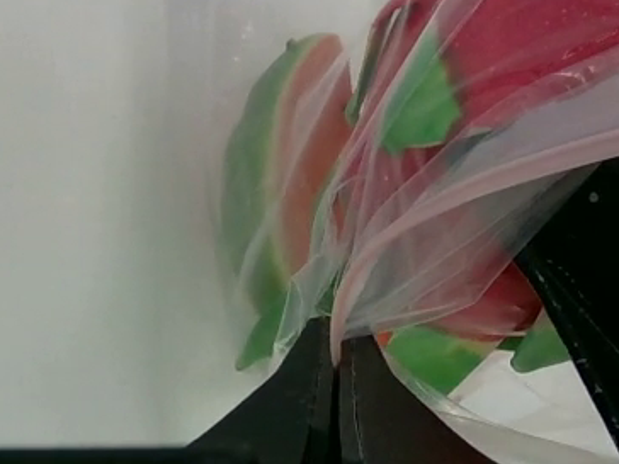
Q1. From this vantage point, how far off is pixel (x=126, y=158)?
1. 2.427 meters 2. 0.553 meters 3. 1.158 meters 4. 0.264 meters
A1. 4

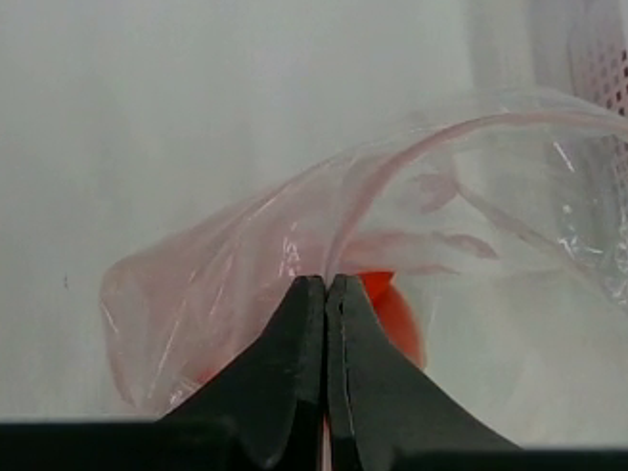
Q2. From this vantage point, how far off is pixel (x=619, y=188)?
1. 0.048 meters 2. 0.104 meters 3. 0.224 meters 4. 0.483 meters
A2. 4

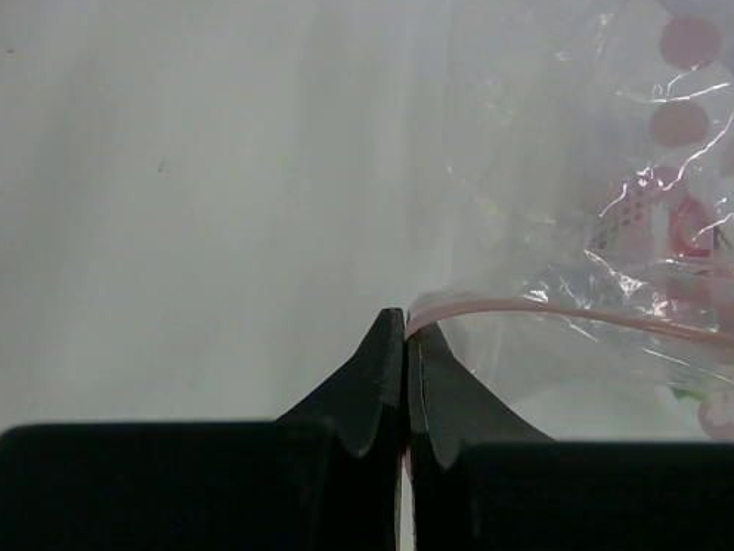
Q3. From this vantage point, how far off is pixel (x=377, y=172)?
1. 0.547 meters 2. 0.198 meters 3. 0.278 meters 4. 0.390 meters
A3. 4

